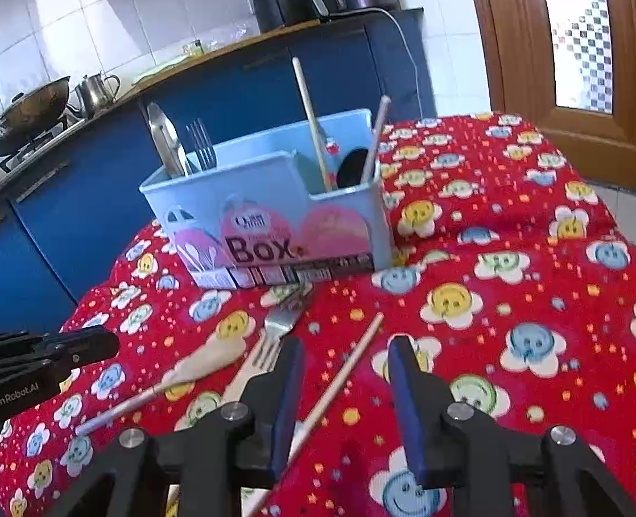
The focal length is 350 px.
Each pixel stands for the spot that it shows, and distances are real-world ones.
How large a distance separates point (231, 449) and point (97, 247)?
0.810m

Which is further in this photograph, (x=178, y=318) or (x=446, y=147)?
(x=446, y=147)

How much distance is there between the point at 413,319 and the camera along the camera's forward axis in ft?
0.689

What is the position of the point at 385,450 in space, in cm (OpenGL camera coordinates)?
(3.2, -9.4, -15.0)

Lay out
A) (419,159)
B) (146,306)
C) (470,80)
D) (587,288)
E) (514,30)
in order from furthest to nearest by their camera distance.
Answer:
1. (470,80)
2. (514,30)
3. (419,159)
4. (146,306)
5. (587,288)

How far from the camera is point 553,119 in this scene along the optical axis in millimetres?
1118

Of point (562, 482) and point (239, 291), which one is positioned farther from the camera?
point (239, 291)

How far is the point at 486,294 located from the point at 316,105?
0.985 m

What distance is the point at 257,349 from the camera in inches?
8.85

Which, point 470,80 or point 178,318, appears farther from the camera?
point 470,80

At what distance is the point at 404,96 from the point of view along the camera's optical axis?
132.7 cm

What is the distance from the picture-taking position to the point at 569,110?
103.8cm

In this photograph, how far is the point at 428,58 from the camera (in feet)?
4.461

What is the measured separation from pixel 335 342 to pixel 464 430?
0.152 meters

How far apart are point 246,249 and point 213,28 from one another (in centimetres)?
135.2

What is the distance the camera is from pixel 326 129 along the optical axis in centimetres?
25.8

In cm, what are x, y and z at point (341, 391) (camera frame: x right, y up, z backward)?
(1.2, -7.5, -18.6)

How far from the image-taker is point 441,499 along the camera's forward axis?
120 mm

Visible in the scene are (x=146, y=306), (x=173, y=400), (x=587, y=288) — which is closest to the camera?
(x=587, y=288)

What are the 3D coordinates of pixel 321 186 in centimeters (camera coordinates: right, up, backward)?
(0.3, 5.9, -28.3)

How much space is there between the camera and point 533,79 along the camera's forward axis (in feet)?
3.537

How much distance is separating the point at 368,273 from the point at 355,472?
15.3 centimetres

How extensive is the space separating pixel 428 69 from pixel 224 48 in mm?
1038
